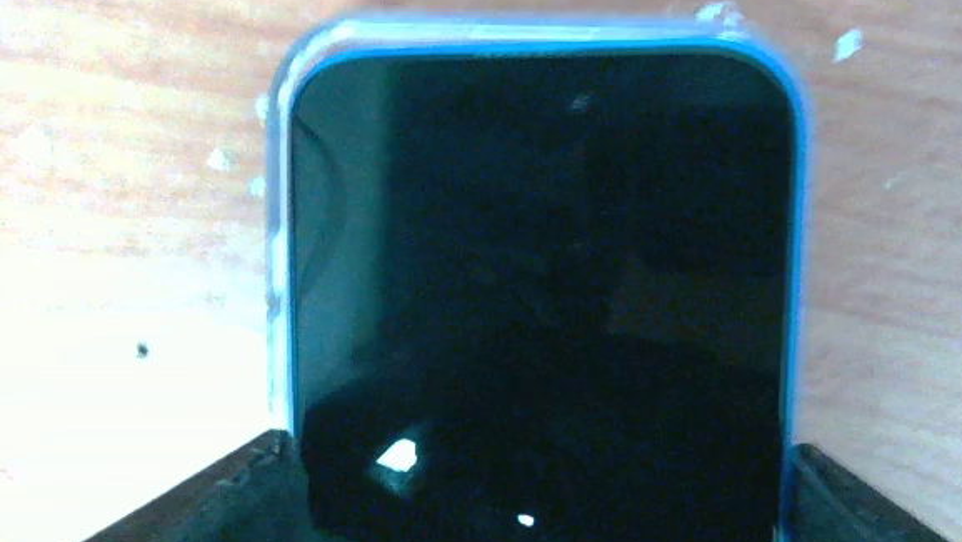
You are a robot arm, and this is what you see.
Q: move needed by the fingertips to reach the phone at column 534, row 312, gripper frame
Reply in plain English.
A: 0.1cm left, 1.9cm up and 1.2cm forward to reach the phone at column 534, row 312.
